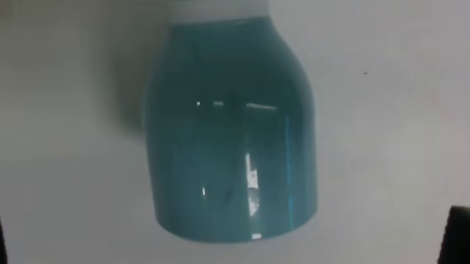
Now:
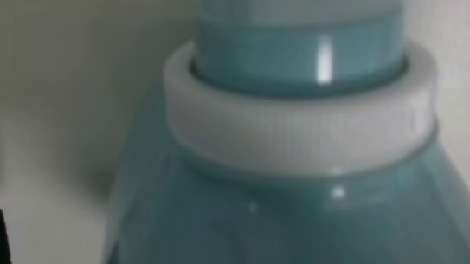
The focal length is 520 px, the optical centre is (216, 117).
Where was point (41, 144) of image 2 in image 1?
[110, 89]
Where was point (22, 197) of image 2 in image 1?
[96, 122]
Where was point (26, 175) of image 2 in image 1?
[100, 108]
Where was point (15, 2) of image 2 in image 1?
[102, 10]
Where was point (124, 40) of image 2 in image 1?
[157, 30]
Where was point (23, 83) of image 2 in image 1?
[103, 54]
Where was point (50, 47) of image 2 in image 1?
[118, 34]
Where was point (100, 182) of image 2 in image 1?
[141, 112]
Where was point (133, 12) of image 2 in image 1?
[162, 15]
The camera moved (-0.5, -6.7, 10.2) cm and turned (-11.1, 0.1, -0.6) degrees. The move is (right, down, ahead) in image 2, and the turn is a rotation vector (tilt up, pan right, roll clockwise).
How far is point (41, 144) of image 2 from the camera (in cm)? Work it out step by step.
Match in image 1: (110, 89)
Lens distortion: small
Corrected for the turn = (110, 89) rotated by (11.1, -0.1, 0.6) degrees = (107, -16)
Parallax in y = -16 - 144 = -160 px
Pixels from centre = -16 - 117 = -133 px
Depth = (focal length × move down - pixels from centre × move ahead) / parallax = (520 × (-6.7) - (-133) × 10.2) / (-160) = (-3484 - (-1356.6)) / (-160) = -2127.4 / (-160) = 13.3 cm
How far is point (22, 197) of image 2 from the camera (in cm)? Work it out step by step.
Match in image 1: (96, 122)
Lens distortion: small
Corrected for the turn = (96, 122) rotated by (11.1, -0.1, 0.6) degrees = (93, 19)
Parallax in y = 19 - 197 = -178 px
Pixels from centre = 19 - 117 = -98 px
Depth = (focal length × move down - pixels from centre × move ahead) / parallax = (520 × (-6.7) - (-98) × 10.2) / (-178) = (-3484 - (-999.6)) / (-178) = -2484.4 / (-178) = 14.0 cm
